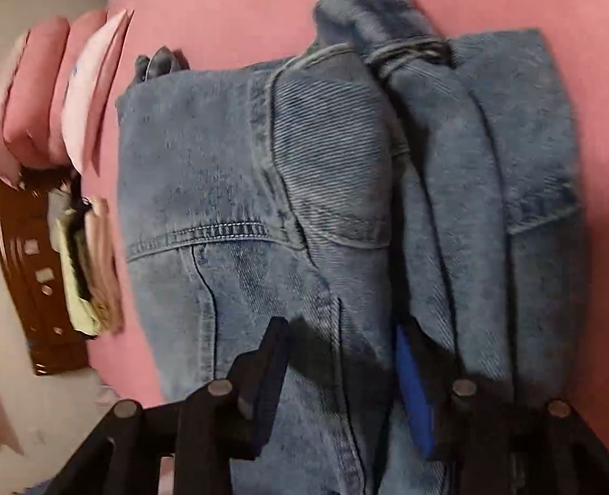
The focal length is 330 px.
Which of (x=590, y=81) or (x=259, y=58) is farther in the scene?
(x=259, y=58)

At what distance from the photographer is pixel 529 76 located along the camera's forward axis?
0.287 feet

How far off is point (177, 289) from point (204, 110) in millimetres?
91

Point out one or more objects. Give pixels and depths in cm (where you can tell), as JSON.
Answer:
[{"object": "jeans", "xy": [339, 204], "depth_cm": 10.6}, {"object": "brown wooden nightstand", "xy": [40, 289]}]

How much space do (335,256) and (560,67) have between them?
0.388 feet

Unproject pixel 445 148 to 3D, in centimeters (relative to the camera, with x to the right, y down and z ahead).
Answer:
(5.0, -3.6, 10.5)

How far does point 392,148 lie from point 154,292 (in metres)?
0.15

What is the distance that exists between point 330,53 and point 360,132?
35 mm

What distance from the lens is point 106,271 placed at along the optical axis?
1.918ft

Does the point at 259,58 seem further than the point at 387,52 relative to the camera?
Yes

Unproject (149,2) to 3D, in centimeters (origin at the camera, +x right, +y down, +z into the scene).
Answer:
(-31.0, -45.2, 43.6)

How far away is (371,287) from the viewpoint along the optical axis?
0.366 ft

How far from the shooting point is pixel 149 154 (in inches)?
6.57

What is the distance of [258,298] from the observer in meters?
0.14

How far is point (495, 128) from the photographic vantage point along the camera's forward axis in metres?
0.10

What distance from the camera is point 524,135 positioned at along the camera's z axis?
92mm

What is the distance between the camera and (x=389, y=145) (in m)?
0.10

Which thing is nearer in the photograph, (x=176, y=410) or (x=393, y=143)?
(x=176, y=410)
